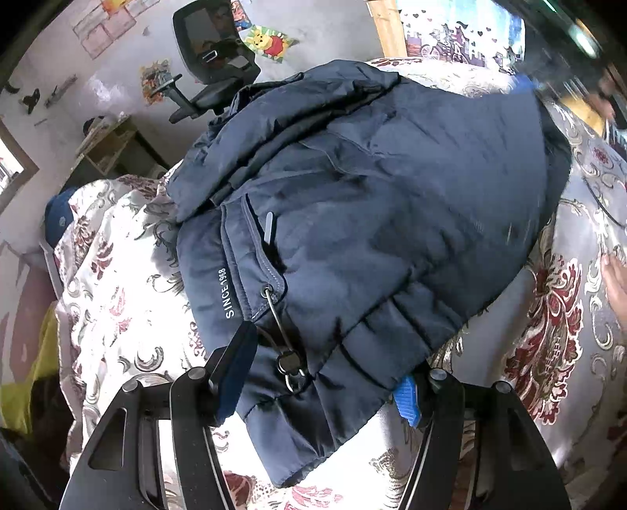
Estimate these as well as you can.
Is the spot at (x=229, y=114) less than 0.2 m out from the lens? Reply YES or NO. NO
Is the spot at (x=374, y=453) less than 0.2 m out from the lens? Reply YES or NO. YES
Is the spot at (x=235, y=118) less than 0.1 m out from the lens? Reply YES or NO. NO
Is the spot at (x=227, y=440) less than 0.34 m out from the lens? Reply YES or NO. YES
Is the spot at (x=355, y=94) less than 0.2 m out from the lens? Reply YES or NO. NO
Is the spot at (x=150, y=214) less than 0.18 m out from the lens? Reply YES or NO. NO
